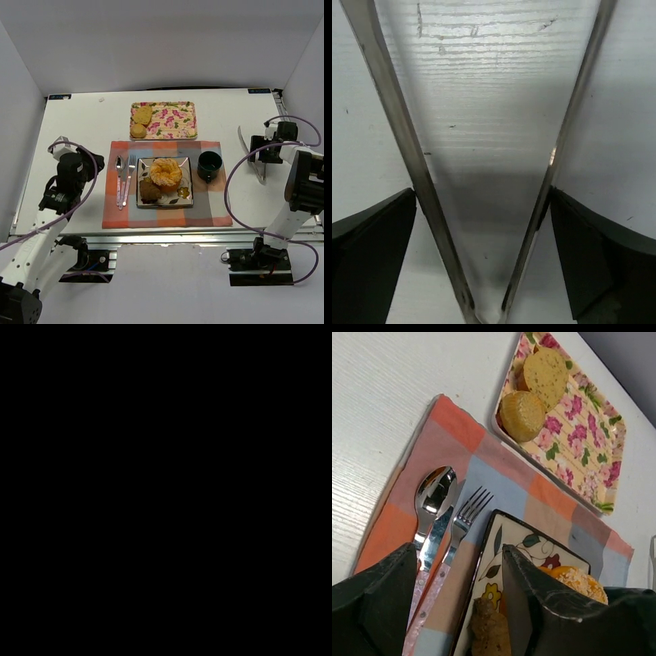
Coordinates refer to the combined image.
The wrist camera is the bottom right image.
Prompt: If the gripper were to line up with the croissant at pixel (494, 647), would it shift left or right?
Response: right

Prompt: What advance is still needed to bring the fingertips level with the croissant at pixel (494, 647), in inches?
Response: 0.2

